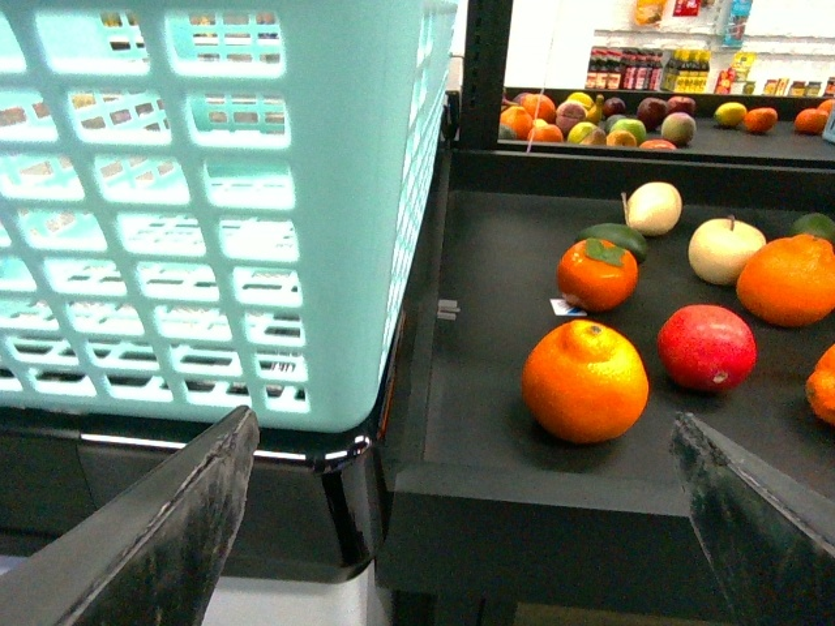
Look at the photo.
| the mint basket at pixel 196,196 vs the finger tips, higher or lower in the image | Higher. |
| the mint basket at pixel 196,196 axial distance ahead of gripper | 2.5 in. |
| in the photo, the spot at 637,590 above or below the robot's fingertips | Below. |
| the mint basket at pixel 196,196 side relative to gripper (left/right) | Left. |
